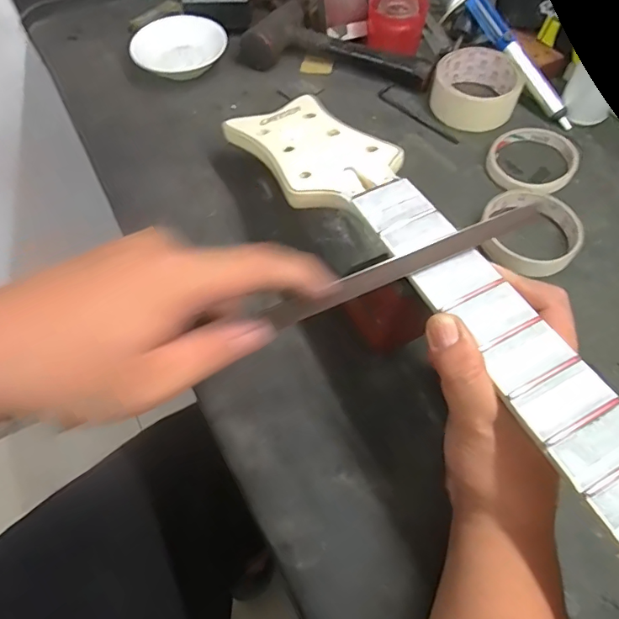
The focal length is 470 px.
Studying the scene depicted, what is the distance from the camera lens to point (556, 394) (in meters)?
0.233

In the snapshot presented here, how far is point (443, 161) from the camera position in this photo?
46.9 centimetres

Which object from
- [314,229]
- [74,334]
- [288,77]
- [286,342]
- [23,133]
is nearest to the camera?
[74,334]

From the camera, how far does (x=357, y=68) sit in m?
0.537

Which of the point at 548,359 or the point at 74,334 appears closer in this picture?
the point at 74,334

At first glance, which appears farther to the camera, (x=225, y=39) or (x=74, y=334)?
(x=225, y=39)

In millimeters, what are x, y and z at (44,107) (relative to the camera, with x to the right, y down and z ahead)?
(-399, -305, 704)

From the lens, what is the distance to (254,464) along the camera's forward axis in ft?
1.063

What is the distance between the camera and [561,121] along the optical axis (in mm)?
490

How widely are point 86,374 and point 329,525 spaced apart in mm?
187

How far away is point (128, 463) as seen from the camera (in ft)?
1.633

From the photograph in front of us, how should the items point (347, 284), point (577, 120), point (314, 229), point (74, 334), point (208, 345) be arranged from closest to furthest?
point (74, 334), point (208, 345), point (347, 284), point (314, 229), point (577, 120)

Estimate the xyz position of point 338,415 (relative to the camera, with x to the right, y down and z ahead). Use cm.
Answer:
(2.1, 7.9, 34.6)

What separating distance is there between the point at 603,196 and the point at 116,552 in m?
0.563

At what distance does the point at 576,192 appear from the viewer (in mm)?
447

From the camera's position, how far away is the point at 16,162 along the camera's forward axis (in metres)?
0.760

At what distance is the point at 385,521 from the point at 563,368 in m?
0.151

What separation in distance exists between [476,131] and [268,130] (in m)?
0.229

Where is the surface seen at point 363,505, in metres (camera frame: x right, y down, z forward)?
(0.036, 0.130, 0.309)

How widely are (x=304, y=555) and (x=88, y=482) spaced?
0.983 feet

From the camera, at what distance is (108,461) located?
0.512 m

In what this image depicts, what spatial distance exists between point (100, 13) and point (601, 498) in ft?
2.379

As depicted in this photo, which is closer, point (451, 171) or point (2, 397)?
point (2, 397)
